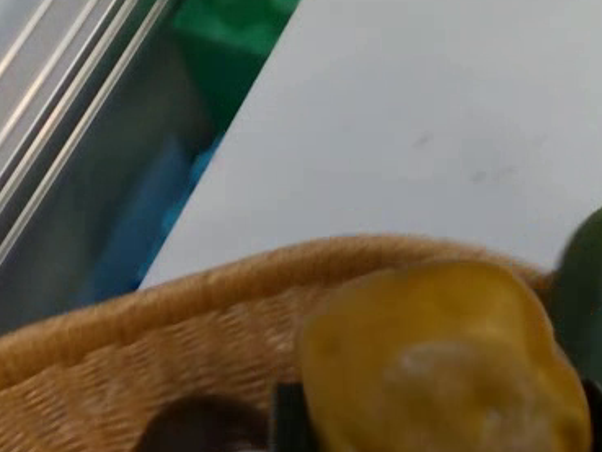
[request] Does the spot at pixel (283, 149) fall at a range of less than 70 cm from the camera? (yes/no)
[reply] yes
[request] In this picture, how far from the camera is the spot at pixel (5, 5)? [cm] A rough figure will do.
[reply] Maybe 59 cm.
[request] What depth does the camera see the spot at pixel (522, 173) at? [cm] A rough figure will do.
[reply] I'd say 52 cm.
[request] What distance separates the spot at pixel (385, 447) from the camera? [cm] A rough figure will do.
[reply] About 15 cm.
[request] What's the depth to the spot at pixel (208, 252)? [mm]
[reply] It's about 526 mm away.
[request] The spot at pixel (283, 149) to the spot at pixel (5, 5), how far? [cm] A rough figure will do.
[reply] Estimated: 19 cm.
